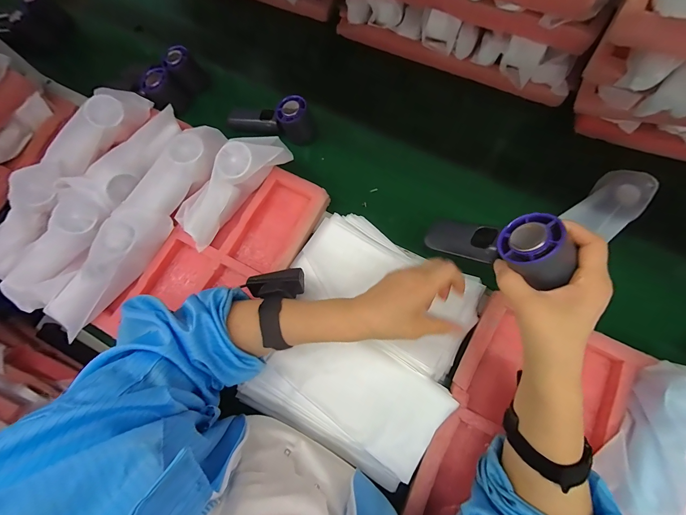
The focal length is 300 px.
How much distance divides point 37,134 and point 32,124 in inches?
0.64

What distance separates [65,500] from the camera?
0.161m

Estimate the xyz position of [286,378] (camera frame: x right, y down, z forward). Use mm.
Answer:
(-72, 155, 385)

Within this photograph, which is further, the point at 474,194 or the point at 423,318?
the point at 474,194

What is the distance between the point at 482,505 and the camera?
0.297 m

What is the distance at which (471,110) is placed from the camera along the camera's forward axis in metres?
0.667

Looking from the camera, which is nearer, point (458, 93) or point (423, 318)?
point (423, 318)

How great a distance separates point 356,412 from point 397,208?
533mm

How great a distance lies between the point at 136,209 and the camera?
434 mm

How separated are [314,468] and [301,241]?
0.278 m

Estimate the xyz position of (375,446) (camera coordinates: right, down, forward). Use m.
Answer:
(0.039, 0.227, 0.361)

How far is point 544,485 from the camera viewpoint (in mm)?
290

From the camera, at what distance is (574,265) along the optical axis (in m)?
0.258

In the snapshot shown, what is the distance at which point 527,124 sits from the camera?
0.634m

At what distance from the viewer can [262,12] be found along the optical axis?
0.750 m

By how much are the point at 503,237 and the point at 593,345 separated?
0.265 meters

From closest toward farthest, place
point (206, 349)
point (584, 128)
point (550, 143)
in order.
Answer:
point (206, 349) → point (584, 128) → point (550, 143)

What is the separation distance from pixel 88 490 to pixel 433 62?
69.3cm

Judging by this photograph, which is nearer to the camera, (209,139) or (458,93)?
(209,139)

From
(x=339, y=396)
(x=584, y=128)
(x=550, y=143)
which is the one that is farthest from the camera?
(x=550, y=143)

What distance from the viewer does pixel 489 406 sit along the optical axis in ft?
1.215

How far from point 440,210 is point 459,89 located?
267mm

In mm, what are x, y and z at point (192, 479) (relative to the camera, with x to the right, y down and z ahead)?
(-94, 138, 187)
